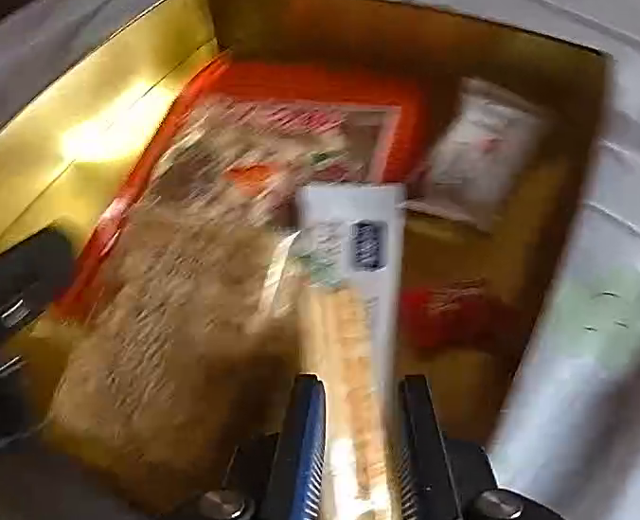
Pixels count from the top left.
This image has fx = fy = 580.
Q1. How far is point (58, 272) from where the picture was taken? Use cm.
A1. Around 14.7 centimetres.

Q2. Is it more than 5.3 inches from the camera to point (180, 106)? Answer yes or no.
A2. yes

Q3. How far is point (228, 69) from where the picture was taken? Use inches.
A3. Looks like 14.0 inches.

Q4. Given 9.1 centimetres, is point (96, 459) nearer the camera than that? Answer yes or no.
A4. no

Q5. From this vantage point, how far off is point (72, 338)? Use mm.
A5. Maybe 242 millimetres.

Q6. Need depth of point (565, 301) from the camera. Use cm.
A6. Maybe 23.3 centimetres.

